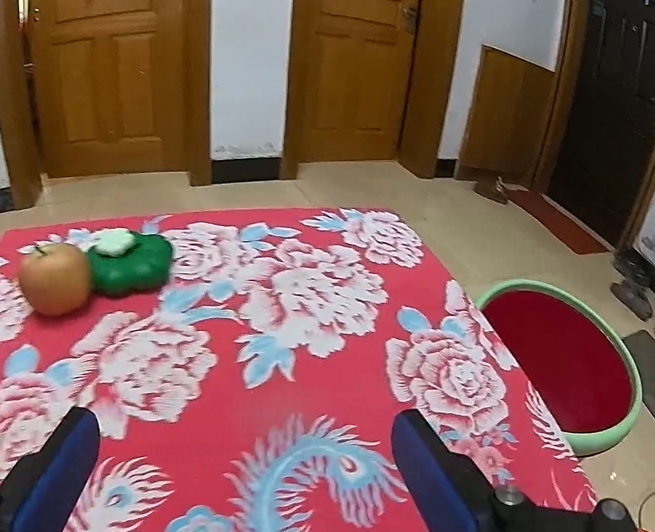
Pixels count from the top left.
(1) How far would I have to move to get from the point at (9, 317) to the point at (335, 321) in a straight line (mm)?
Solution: 313
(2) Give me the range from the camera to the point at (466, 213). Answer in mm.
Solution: 2082
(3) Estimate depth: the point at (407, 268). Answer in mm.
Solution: 466
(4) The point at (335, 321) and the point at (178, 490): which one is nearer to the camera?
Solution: point at (178, 490)
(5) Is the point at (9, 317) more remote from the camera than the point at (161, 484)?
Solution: yes
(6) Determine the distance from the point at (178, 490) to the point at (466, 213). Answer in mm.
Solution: 2095
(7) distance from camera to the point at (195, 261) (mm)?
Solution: 414
